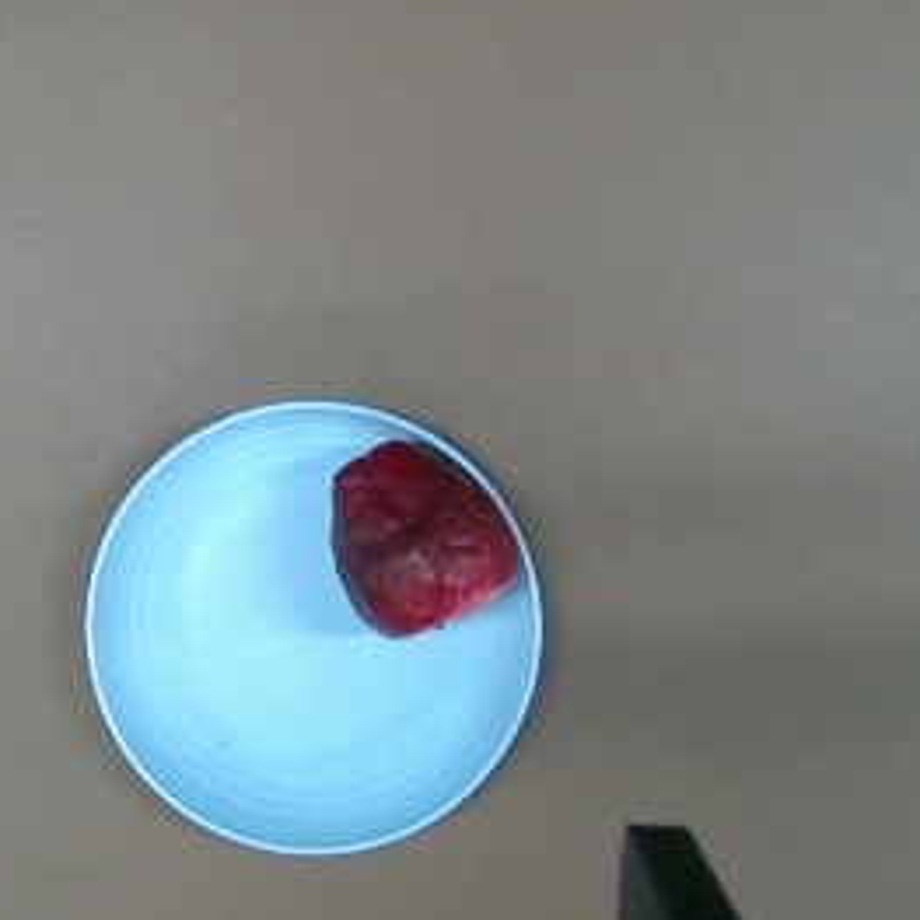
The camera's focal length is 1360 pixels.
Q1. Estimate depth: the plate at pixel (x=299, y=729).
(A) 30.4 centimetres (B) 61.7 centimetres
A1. (B)

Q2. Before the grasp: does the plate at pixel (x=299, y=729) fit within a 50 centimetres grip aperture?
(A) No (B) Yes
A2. (B)

